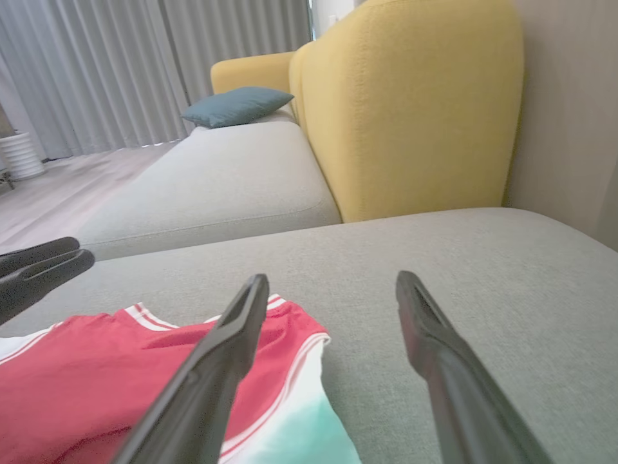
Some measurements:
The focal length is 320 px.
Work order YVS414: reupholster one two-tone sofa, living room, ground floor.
Prompt: How far is the garment at (76, 381) from where the picture was taken? (Unit: millimetres)
Response: It's 216 millimetres away.

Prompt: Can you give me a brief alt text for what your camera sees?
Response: Gripper reaching toward clothing on a grey and yellow sofa

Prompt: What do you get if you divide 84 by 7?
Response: 84 divided by 7 is 12.

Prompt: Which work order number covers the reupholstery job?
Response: The work order number is YVS414.

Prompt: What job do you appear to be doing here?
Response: I seem to be picking up or folding a piece of clothing on a sofa.

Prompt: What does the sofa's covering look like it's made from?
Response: It looks like woven fabric upholstery.

